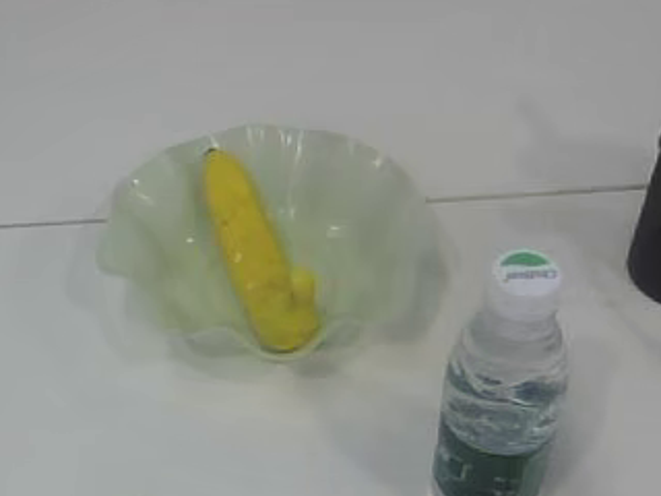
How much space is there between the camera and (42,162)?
0.79 m

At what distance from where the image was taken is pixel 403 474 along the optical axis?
582 mm

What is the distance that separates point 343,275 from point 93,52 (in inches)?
14.04

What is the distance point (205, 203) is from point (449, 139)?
0.22m

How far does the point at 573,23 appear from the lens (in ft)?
3.09

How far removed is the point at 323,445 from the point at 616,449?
0.17m

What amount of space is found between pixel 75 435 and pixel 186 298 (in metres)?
0.12

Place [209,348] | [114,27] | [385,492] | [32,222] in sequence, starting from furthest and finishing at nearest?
[114,27], [32,222], [209,348], [385,492]

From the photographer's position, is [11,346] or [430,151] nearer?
[11,346]

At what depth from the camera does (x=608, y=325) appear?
67.2cm

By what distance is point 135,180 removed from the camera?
0.69 m

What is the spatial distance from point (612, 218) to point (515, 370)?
31.2cm

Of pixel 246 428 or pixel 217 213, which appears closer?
pixel 246 428

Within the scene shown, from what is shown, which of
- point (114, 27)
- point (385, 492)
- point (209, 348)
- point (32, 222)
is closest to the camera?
point (385, 492)

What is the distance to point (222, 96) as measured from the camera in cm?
85.8

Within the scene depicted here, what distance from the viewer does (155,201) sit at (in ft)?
2.28

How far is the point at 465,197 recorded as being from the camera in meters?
0.77

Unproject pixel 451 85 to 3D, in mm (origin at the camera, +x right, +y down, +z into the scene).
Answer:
(101, -136, 871)

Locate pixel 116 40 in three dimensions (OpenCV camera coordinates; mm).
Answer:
(-192, -186, 921)

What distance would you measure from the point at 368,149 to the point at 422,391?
182mm

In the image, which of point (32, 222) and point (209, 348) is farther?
point (32, 222)

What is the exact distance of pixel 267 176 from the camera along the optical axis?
729 millimetres

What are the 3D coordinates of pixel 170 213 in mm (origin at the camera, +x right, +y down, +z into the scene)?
(-111, -23, 700)
